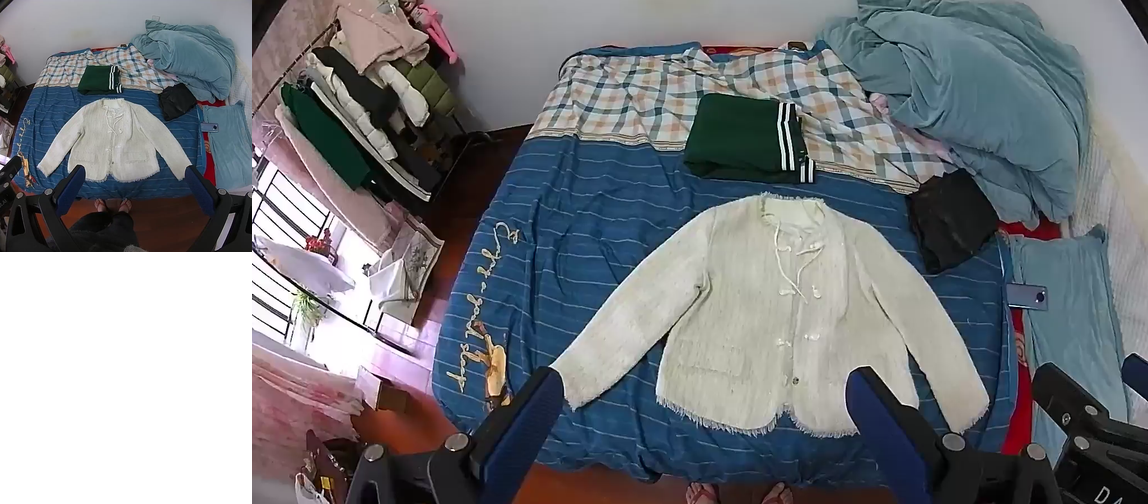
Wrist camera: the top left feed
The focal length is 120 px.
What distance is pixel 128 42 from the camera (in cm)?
116.2

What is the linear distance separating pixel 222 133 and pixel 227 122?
0.12m

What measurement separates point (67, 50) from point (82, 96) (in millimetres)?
816

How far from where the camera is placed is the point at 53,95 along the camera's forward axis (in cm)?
91.9

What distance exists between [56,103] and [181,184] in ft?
3.70

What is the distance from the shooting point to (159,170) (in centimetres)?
67.2

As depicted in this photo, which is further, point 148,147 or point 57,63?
point 57,63

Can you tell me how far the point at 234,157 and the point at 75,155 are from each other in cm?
114.2

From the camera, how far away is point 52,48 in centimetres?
103.9

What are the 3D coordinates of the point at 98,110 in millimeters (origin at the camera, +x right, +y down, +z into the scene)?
(-200, -112, 854)

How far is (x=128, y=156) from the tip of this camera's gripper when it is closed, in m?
0.59

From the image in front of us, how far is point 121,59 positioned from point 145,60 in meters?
0.24

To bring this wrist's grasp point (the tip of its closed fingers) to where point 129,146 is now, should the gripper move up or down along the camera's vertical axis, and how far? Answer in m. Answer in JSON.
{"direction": "down", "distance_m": 0.086}

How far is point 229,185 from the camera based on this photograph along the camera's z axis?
53.3 cm

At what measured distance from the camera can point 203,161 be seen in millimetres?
674

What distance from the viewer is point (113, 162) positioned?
2.242 feet

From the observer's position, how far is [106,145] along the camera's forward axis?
2.442 ft

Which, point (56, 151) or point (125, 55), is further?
point (125, 55)

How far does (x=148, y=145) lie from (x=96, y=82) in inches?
24.85

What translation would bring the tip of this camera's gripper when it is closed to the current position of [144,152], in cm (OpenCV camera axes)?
(10.3, 11.8, 59.2)

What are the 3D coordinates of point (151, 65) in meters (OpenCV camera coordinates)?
(0.234, -0.577, 1.013)

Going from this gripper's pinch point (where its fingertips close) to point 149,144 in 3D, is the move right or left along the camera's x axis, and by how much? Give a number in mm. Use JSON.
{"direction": "right", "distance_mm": 138}

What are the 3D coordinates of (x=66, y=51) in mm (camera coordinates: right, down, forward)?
(-756, -927, 1143)

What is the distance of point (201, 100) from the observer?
94.3 centimetres
